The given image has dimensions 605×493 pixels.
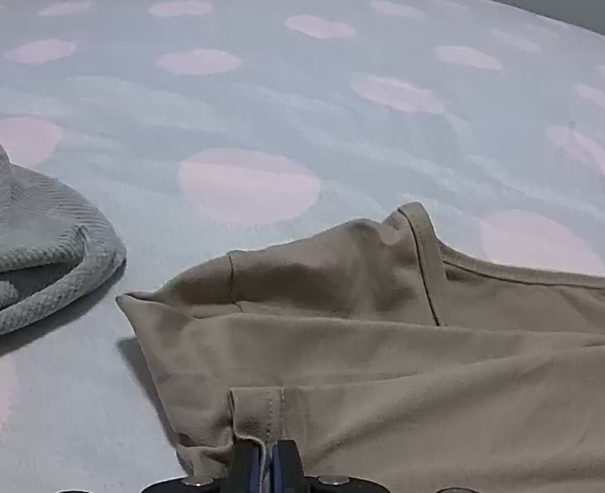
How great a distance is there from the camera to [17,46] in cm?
46.1

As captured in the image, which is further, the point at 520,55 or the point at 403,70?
the point at 520,55

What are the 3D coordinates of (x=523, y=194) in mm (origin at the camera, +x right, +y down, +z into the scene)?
(126, -32, 302)

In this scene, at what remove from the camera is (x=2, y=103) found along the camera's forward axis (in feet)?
1.138

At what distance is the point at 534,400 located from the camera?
0.171 m

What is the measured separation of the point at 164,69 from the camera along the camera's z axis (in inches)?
15.90

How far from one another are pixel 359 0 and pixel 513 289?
1.801 feet

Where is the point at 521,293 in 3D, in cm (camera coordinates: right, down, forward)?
(9.3, 1.8, 22.4)

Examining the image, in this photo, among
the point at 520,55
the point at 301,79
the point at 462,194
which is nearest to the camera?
the point at 462,194

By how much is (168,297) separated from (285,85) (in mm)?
246

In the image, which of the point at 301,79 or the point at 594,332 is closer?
the point at 594,332

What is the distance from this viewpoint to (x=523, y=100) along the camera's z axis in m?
0.439

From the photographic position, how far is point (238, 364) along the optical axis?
169mm

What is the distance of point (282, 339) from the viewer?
0.580 ft

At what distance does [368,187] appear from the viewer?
0.935 feet

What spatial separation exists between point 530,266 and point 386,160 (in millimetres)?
104

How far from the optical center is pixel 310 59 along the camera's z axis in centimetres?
44.2

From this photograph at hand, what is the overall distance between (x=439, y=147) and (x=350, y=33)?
239 millimetres

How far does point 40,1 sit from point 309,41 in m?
0.397

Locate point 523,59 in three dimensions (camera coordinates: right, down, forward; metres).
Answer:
(0.237, -0.205, 0.549)

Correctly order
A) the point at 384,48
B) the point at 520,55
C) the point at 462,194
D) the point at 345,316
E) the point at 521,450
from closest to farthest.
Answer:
1. the point at 521,450
2. the point at 345,316
3. the point at 462,194
4. the point at 384,48
5. the point at 520,55

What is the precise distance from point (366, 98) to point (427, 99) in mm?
51

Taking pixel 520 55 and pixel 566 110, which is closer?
pixel 566 110
